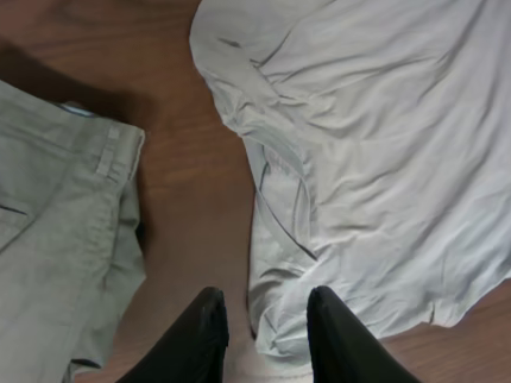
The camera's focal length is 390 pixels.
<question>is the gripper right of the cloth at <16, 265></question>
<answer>yes</answer>
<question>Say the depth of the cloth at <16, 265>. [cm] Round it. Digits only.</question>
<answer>32</answer>
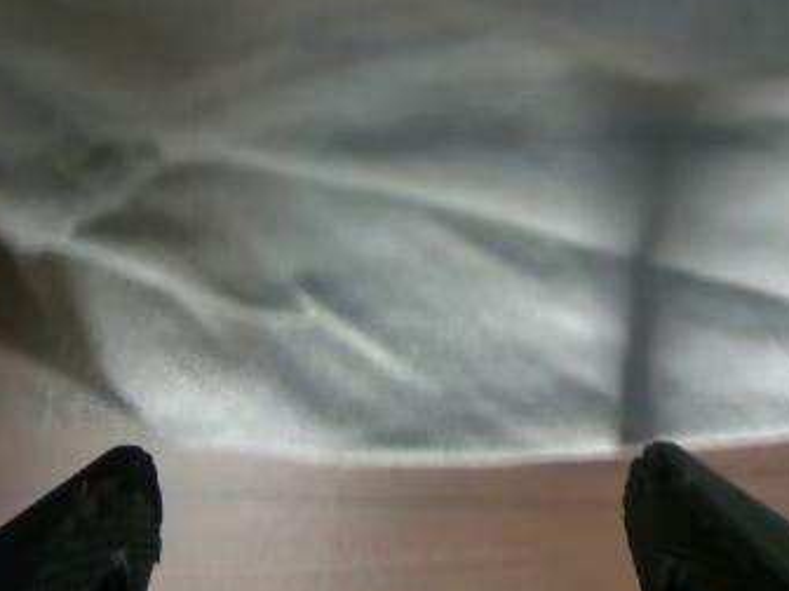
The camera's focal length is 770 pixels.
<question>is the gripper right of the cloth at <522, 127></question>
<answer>no</answer>
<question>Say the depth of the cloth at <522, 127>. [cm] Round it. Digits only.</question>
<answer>9</answer>
